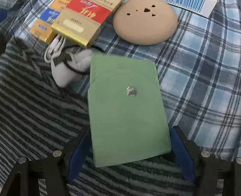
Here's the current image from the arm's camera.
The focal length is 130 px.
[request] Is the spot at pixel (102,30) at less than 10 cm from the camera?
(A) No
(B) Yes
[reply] A
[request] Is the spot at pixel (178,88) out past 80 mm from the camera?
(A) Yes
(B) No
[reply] A
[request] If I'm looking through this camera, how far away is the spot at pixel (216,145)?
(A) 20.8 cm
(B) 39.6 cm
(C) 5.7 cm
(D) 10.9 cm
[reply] D
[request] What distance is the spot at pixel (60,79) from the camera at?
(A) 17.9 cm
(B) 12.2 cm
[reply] B
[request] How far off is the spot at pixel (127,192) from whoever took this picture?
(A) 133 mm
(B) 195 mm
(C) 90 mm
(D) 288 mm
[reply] C
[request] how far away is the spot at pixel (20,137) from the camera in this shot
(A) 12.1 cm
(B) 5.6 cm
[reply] A
